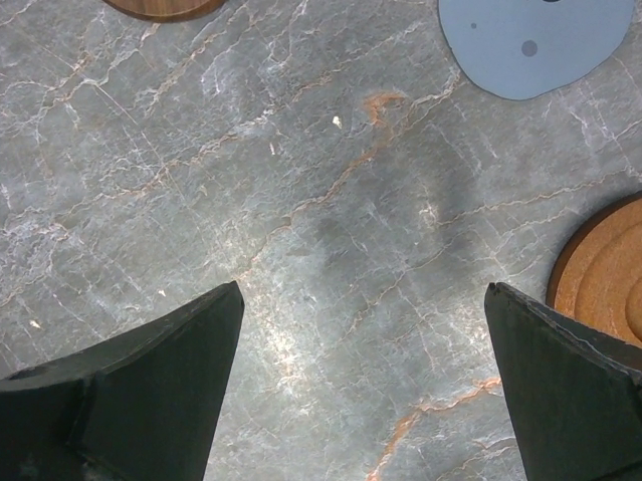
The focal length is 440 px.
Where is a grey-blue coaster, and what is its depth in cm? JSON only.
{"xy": [529, 44], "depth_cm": 19.0}
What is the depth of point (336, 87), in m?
0.20
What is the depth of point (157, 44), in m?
0.20
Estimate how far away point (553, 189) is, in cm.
20.2
